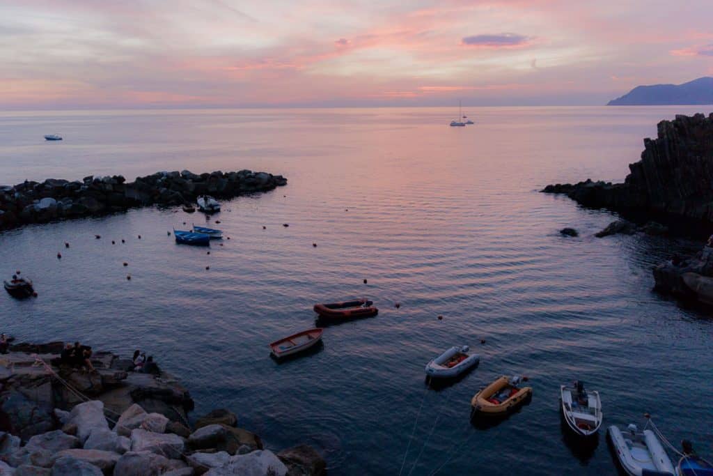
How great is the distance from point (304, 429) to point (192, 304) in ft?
86.2

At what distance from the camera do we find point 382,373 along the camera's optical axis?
133 ft

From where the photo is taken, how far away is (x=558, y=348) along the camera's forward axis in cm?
4331

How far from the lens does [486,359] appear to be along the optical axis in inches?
1658

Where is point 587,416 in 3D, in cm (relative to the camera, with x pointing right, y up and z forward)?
(1542, -1191, 3284)

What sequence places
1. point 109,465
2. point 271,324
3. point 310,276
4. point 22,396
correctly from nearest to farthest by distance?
point 109,465
point 22,396
point 271,324
point 310,276

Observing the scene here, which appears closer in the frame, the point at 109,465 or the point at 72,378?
the point at 109,465

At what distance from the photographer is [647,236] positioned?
259 ft

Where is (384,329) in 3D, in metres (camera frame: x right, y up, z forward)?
(2.77, -8.95, 48.25)

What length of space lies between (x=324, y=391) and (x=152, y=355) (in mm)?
16581

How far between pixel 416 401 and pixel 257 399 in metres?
11.9

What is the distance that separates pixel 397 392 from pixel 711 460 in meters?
20.1

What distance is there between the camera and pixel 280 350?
43062 mm

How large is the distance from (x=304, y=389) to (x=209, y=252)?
4168cm

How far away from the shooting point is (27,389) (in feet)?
94.2

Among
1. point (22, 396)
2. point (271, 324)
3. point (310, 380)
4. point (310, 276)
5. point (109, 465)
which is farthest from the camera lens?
point (310, 276)

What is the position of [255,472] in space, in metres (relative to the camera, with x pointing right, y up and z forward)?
(-4.93, -11.38, 23.91)

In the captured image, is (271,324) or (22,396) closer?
(22,396)

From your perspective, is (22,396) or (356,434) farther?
(356,434)

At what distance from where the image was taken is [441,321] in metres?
49.2

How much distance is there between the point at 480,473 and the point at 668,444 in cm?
1248

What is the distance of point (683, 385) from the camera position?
3784 cm

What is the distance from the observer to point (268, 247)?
250 ft
